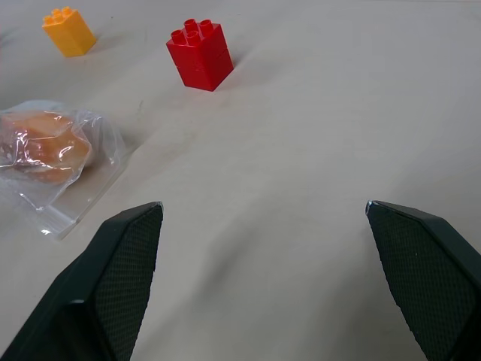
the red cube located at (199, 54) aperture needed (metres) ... 0.041
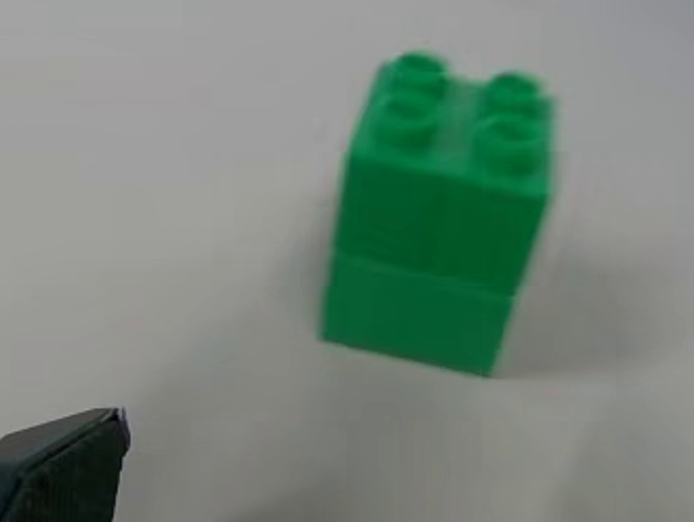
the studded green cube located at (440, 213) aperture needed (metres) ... 0.031
